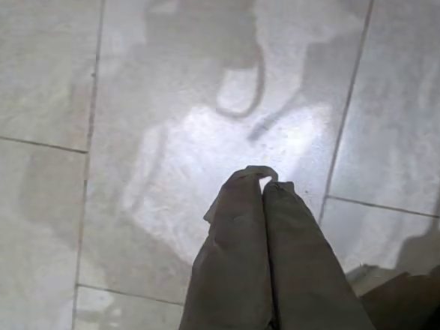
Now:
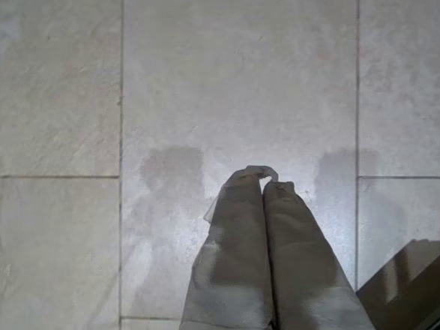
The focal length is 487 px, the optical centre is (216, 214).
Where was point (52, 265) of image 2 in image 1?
[14, 227]
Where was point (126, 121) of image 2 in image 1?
[99, 95]
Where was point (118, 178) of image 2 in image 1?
[86, 154]
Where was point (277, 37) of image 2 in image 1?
[274, 32]
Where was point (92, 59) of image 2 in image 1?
[68, 19]
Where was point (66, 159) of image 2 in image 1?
[33, 124]
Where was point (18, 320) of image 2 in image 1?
out of view
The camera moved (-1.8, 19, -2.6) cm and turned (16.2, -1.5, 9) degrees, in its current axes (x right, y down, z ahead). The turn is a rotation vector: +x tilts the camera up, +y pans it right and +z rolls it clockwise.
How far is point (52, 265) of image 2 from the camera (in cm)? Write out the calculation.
In image 1: (14, 227)
Lens distortion: small
With the camera's turn undone = (14, 227) rotated by (-16.2, 1.5, -9) degrees = (33, 401)
Parallax in y = 401 - 265 = 136 px
Pixels from centre = 401 - 214 = 187 px
Depth = (focal length * move down - pixels from centre * move ahead) / parallax = (487 * 19 - 187 * (-2.6)) / 136 = (9253 - (-486.2)) / 136 = 9739.2 / 136 = 71.6 cm
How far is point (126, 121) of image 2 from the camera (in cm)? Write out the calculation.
In image 1: (99, 95)
Lens distortion: small
With the camera's turn undone = (99, 95) rotated by (-16.2, 1.5, -9) degrees = (109, 253)
Parallax in y = 253 - 121 = 132 px
Pixels from centre = 253 - 214 = 39 px
Depth = (focal length * move down - pixels from centre * move ahead) / parallax = (487 * 19 - 39 * (-2.6)) / 132 = (9253 - (-101.4)) / 132 = 9354.4 / 132 = 70.9 cm
